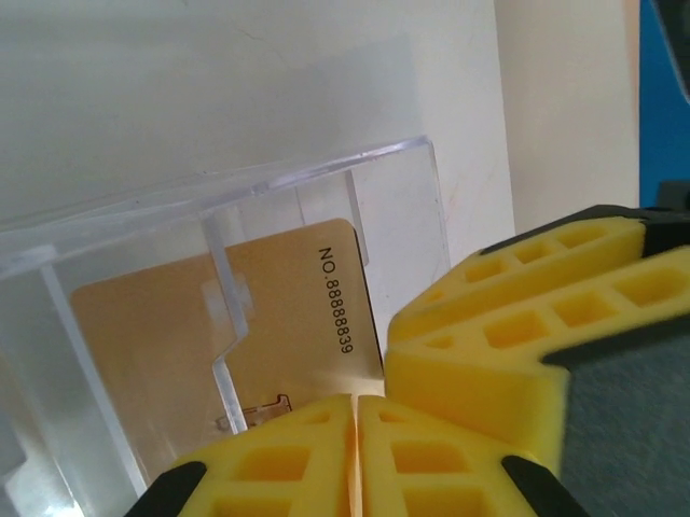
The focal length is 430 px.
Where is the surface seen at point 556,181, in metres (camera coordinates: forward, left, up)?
(0.506, -0.254, 0.092)

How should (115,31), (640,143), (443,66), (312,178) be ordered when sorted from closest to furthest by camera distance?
(115,31) → (312,178) → (443,66) → (640,143)

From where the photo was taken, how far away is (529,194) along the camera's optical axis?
1.724ft

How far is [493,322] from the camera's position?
0.268ft

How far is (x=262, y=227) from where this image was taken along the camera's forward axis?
15.0 cm

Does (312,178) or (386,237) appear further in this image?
(386,237)

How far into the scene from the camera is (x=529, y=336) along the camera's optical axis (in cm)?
7.9

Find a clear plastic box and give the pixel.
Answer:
[356,162]

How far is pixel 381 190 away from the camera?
0.228 meters

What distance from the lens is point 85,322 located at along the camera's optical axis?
82mm

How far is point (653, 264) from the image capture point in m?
0.076

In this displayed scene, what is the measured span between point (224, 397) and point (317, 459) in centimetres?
3.5

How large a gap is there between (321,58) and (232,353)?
0.452 feet

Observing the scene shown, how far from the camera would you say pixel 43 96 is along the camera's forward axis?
9.2 cm

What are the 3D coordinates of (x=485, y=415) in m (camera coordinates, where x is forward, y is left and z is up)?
(0.070, -0.023, -0.026)

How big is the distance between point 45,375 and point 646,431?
11.4 cm

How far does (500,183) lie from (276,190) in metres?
0.354

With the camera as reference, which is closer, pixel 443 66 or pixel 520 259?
pixel 520 259

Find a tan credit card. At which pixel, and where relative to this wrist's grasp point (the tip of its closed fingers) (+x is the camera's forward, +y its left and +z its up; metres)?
(280, 323), offset (-0.002, 0.015, 0.021)
